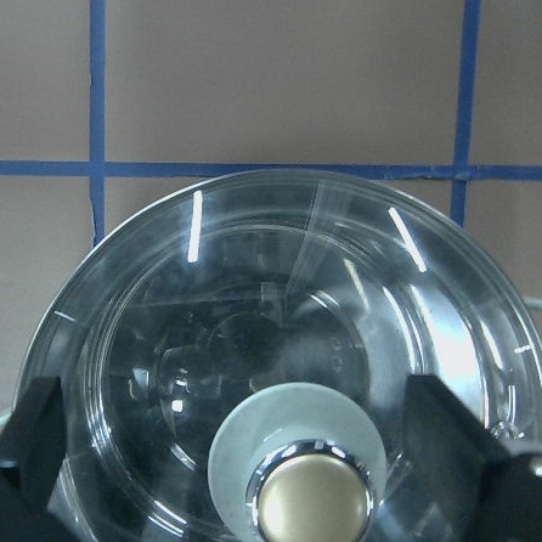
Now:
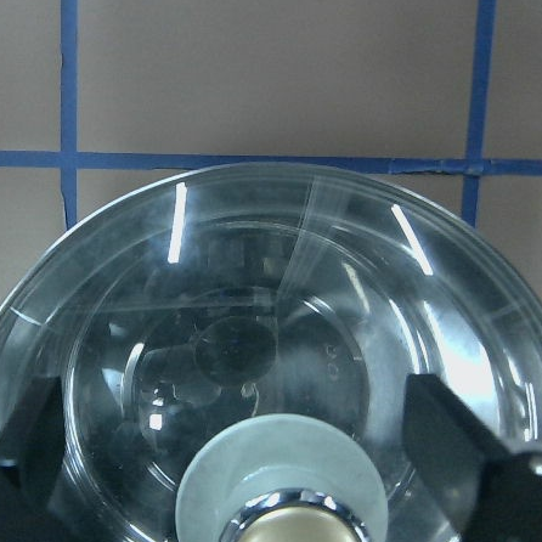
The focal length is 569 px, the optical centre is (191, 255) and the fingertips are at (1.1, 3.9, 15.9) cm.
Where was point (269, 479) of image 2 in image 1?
[287, 434]
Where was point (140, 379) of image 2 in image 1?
[161, 370]
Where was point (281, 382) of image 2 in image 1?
[291, 369]
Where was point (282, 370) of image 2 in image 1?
[292, 358]
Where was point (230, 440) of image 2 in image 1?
[253, 405]
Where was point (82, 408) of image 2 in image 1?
[113, 396]
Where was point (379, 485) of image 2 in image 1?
[379, 443]
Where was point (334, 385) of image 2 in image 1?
[338, 373]
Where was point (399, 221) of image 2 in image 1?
[394, 221]
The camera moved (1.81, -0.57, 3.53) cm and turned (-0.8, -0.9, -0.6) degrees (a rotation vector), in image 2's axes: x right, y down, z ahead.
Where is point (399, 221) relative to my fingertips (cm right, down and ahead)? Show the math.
In image 1: (394, 221)
Lens distortion: small
Without the rotation = (394, 221) rotated by (0.8, 0.9, 0.6) degrees = (405, 215)
Disparity in x = 405 − 399 = 6 px, too small to triangulate
Estimated depth ≈ 22.1 cm
Right of the camera = (x − centre x) × depth / focal length = (399 − 191) × 22.1 / 569 = 8.1 cm
Down from the camera = (y − centre y) × depth / focal length = (221 − 255) × 22.1 / 569 = -1.3 cm
Offset = (right, down, depth) − fingertips = (8.1, -1.3, 22.1) − (1.1, 3.9, 15.9) = (7.0, -5.2, 6.2) cm
Would closing now pinch that exact spot? no
